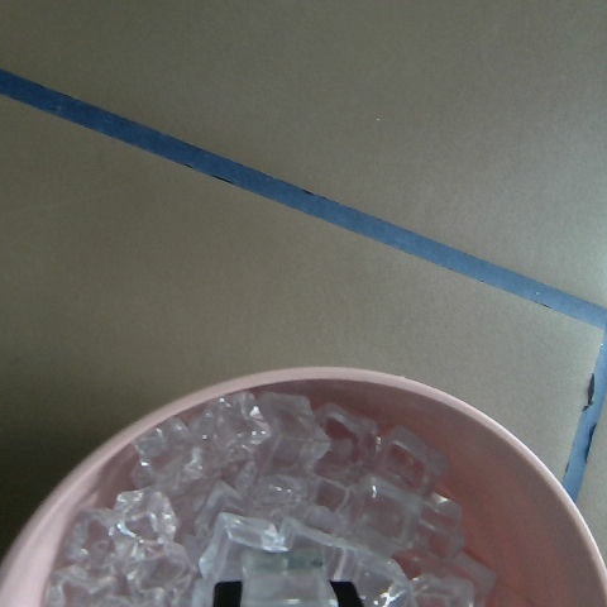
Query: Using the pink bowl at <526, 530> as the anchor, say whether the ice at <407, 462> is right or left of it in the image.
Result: left
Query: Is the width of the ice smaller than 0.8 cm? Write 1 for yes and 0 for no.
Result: 0
